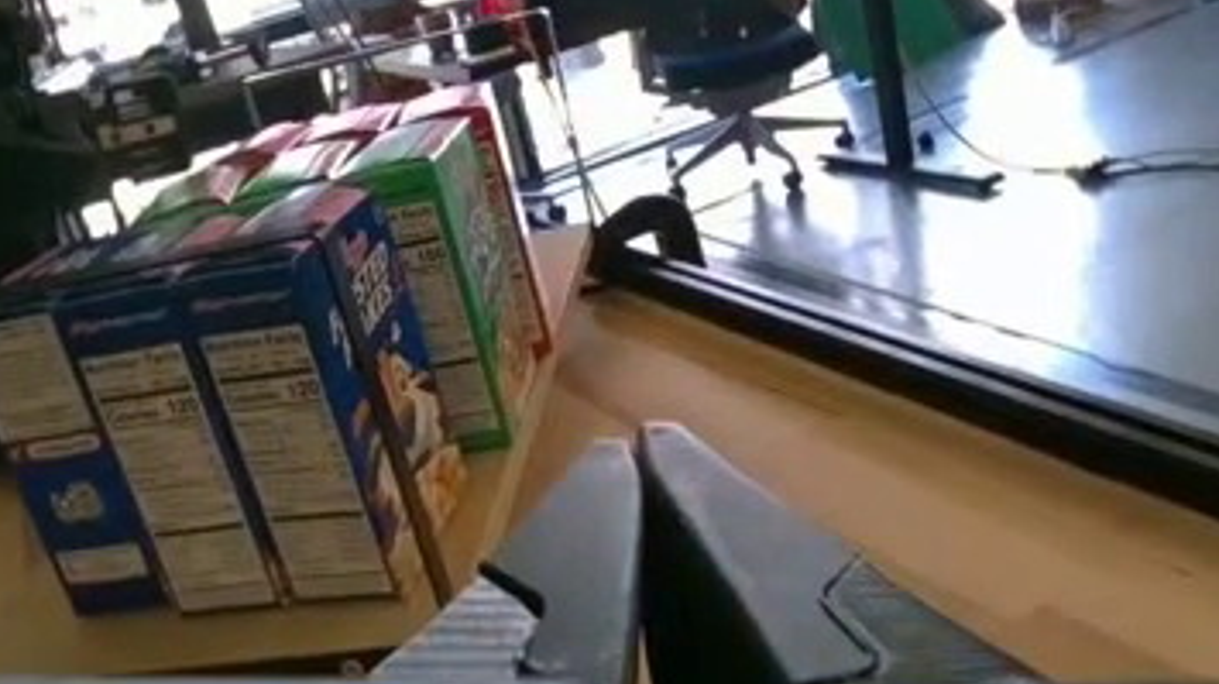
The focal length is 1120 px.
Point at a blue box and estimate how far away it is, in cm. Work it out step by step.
Position in the image: (286, 355)
Edge pixels: (266, 210), (401, 581)
Apparent size = √((401 - 266)² + (581 - 210)²) = 395 px
Physical size ≈ 12.7 cm
Distance = focal length × physical size / apparent size = 1120 × 12.7 / 395 = 36.0 cm
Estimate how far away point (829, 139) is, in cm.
398.4
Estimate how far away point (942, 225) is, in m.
3.08
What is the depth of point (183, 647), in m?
0.36
